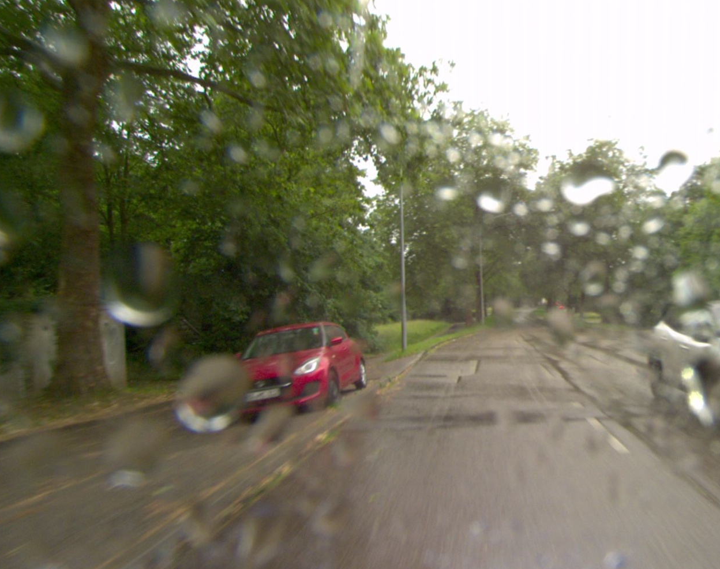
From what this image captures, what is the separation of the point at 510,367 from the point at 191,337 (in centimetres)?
1455

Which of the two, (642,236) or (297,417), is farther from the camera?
(642,236)

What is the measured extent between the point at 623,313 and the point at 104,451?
206 feet

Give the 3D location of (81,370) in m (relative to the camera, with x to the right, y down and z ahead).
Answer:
(-5.06, 1.72, 12.20)

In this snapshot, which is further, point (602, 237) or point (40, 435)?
point (602, 237)

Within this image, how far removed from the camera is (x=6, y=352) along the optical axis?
12.5 m

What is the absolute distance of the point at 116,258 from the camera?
18.8 m

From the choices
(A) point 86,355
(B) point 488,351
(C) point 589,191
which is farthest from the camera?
(C) point 589,191

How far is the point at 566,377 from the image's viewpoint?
422 inches

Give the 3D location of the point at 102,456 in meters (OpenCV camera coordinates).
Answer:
(-3.22, 2.33, 8.26)

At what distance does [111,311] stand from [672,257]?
36.3m

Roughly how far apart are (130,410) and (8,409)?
6.80 ft

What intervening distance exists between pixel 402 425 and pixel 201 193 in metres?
13.9

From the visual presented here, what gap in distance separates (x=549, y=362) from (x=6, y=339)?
1163 cm

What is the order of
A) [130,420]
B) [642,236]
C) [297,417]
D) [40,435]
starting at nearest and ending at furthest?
[297,417] → [40,435] → [130,420] → [642,236]

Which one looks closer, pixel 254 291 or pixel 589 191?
pixel 254 291

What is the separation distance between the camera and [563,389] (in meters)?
9.17

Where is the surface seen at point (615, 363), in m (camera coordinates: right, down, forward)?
(6.74, 2.05, 12.52)

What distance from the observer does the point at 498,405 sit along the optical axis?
819 cm

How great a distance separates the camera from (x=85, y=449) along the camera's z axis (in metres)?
8.82

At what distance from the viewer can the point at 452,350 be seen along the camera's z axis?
21.1m

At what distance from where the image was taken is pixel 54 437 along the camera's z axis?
9.98 meters

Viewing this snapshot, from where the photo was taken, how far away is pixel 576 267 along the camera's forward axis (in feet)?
211
